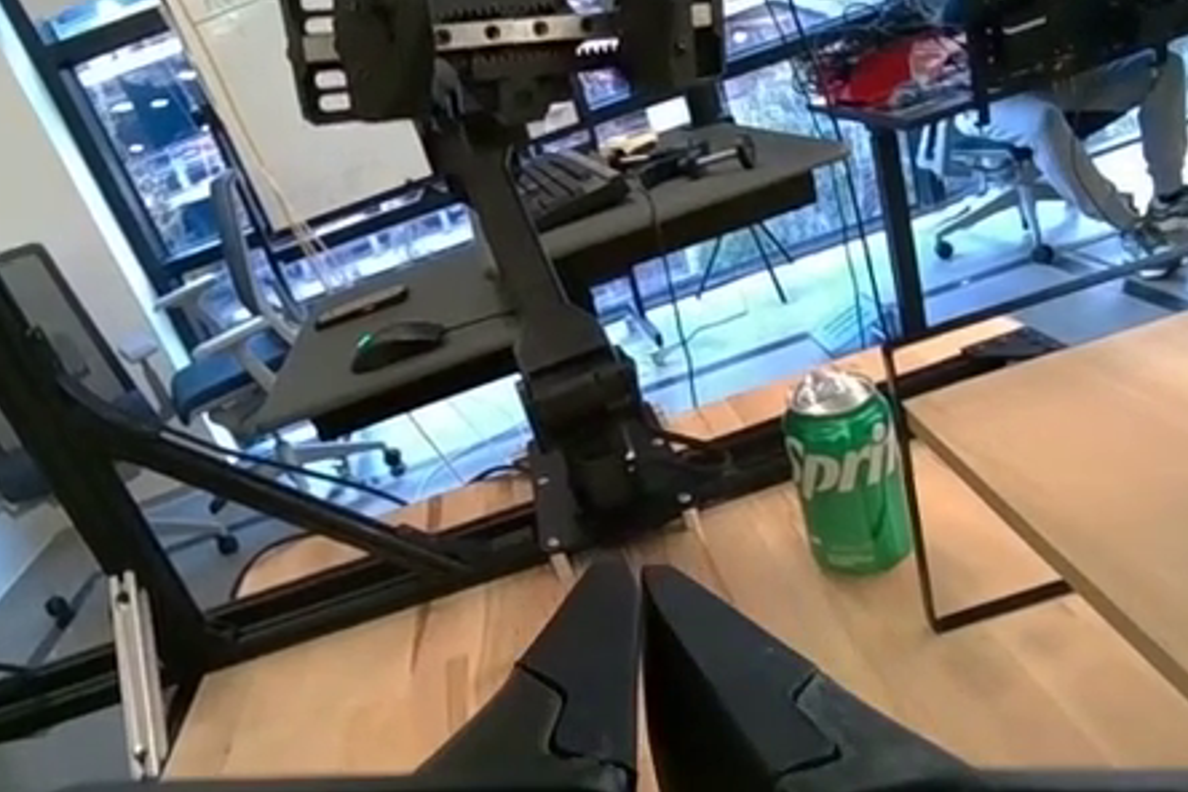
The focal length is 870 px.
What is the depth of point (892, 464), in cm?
51.5
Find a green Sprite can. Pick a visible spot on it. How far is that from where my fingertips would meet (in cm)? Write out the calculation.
Where the fingertips would meet: at (657, 592), depth ≈ 10.9 cm
Green Sprite can: at (838, 432), depth ≈ 50.4 cm
Ahead = object depth − fingertip depth = 50.4 − 10.9 = 39.5 cm
Right of the fingertips ≈ 14.4 cm
Down from the fingertips ≈ -2.5 cm
Straight-line distance = √(ahead² + right² + down²) = √(39.5² + 14.4² + (-2.5)²) = 42.1 cm
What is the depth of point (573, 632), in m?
0.08
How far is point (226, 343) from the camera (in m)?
2.78
